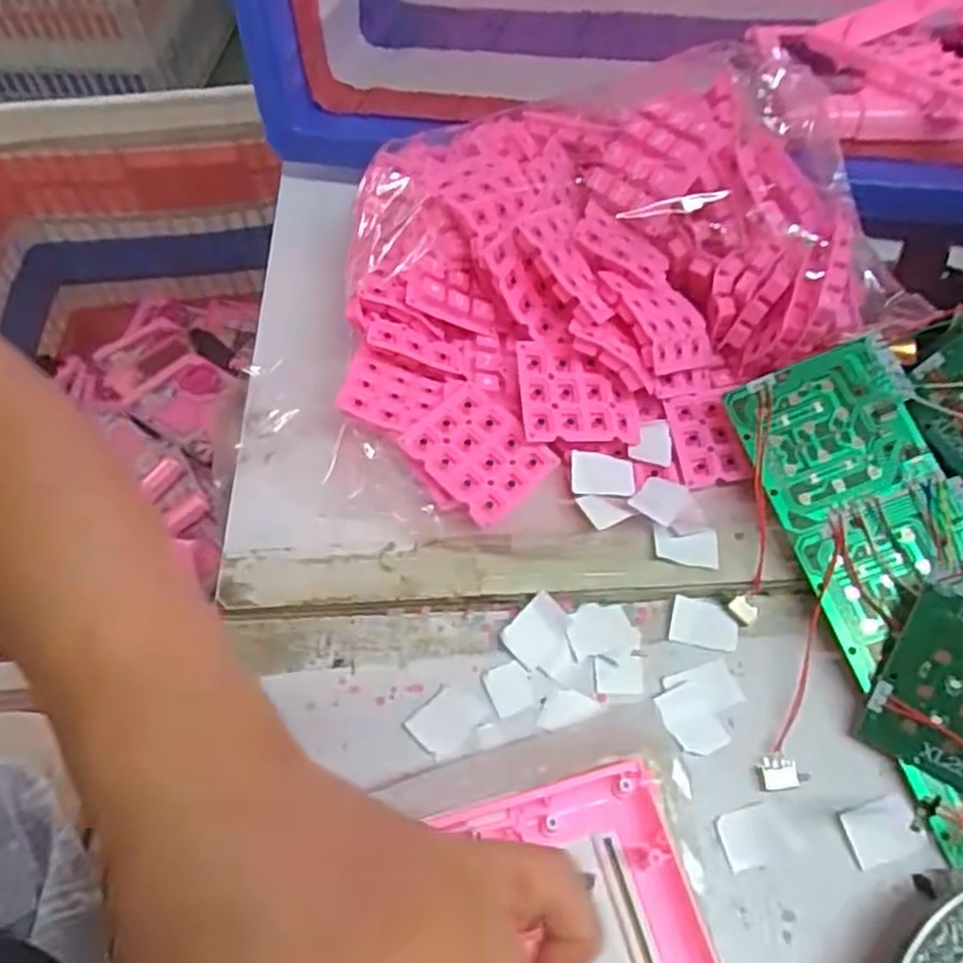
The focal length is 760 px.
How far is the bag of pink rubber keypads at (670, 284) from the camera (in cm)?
38.0
